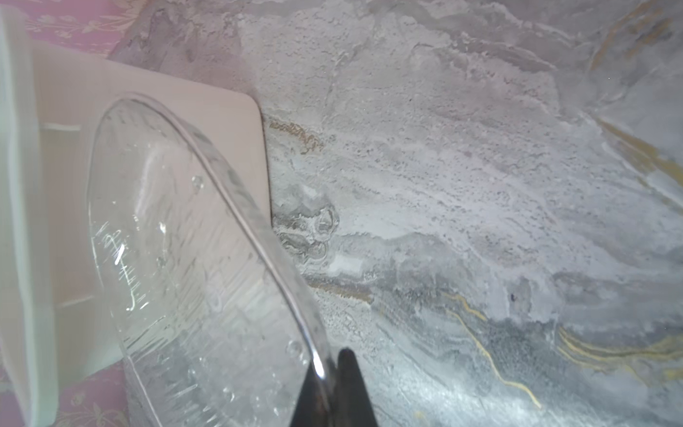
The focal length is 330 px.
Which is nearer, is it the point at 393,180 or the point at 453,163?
the point at 453,163

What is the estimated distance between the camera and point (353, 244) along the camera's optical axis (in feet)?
0.840

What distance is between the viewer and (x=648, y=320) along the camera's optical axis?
0.156 meters

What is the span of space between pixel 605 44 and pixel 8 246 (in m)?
0.578

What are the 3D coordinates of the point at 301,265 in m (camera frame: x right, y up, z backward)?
(-0.036, -0.042, -0.296)

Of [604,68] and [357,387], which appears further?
[604,68]

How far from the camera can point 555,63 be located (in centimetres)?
16.2

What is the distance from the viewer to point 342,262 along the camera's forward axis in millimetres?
265

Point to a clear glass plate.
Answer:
(184, 261)

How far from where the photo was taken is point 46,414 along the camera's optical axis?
17.7 centimetres

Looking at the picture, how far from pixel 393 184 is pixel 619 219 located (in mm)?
119

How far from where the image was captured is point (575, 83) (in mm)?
158

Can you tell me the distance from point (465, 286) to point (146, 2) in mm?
579

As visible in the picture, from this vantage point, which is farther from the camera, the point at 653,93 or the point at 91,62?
the point at 91,62

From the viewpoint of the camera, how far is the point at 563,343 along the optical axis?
0.582 ft

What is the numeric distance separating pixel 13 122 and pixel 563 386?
305 mm

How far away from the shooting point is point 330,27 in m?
0.244

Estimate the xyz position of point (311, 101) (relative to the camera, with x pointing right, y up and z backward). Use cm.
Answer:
(-2.6, 8.9, -26.5)
